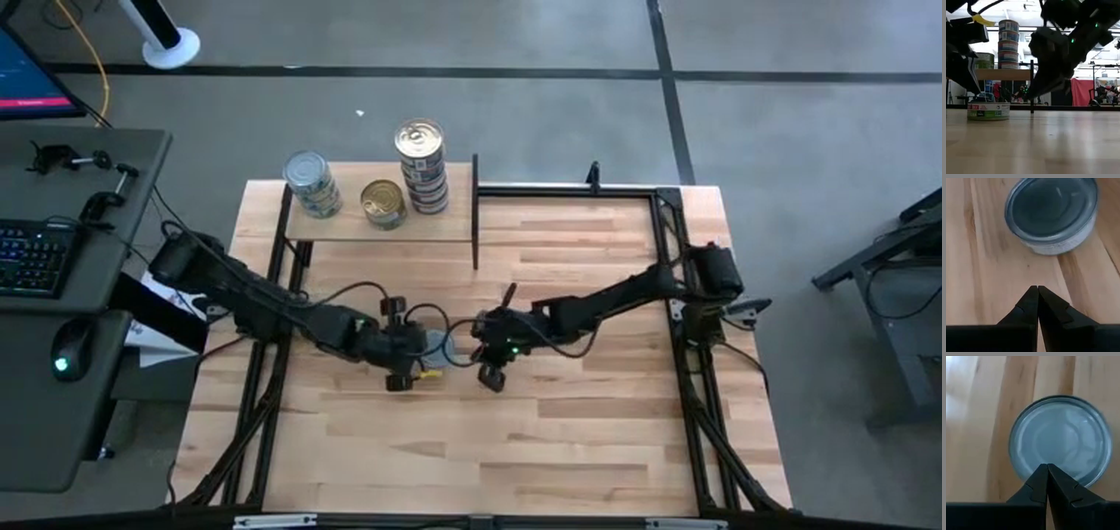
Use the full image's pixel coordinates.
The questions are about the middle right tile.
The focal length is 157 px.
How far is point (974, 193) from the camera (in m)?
0.236
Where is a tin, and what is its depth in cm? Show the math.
Location: (1053, 214)
Endpoints: (1004, 216), (1096, 216)
Apparent size = 1096 − 1004 = 92 px
Physical size ≈ 8.2 cm
Distance = focal length × physical size ÷ apparent size = 157 × 8.2 ÷ 92 = 14.0 cm
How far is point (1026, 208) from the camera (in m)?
0.147
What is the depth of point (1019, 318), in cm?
6.2
